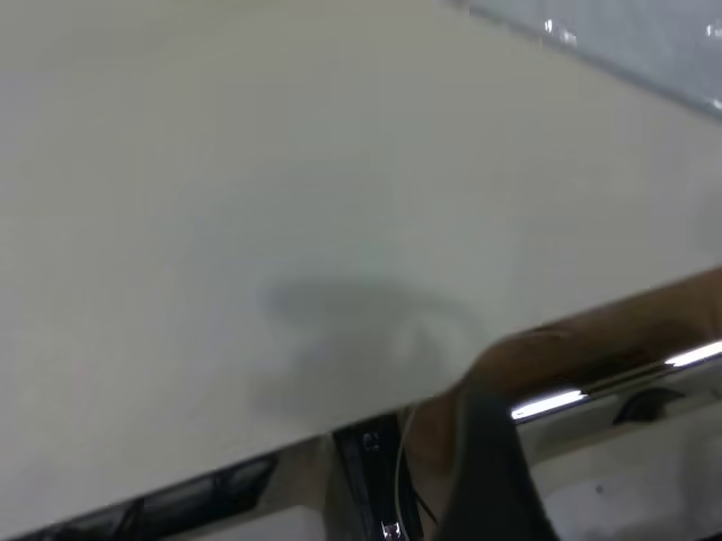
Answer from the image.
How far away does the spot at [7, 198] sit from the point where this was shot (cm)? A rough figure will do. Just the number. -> 51
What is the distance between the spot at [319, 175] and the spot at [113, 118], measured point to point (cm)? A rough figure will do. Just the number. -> 16
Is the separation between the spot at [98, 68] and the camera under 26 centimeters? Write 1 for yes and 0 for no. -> 0
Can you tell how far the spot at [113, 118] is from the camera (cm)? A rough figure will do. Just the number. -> 51
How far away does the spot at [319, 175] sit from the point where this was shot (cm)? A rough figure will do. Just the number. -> 51
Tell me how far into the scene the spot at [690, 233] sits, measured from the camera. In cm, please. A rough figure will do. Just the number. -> 51
